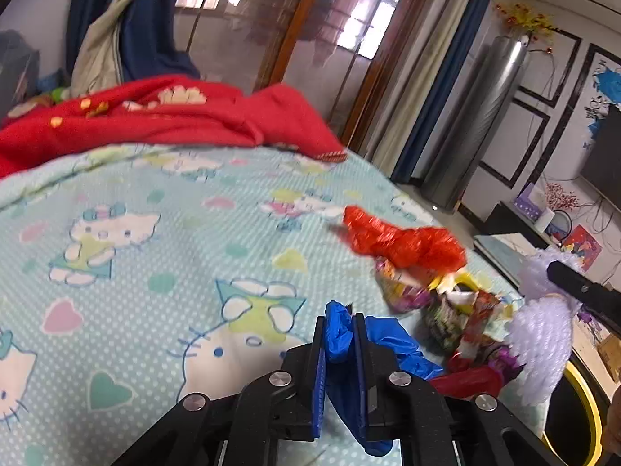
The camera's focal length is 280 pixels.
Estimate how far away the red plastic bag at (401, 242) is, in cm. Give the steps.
Actual size ≈ 13.5 cm
Edge pixels: (348, 229), (466, 259)
Size in the image = √((466 - 348)² + (259 - 229)²) = 122 px
Distance = focal length · actual size / size in the image = 280 · 13.5 / 122 = 31.0 cm
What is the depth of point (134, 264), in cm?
18.3
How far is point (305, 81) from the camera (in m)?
1.608
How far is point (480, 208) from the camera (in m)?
2.367
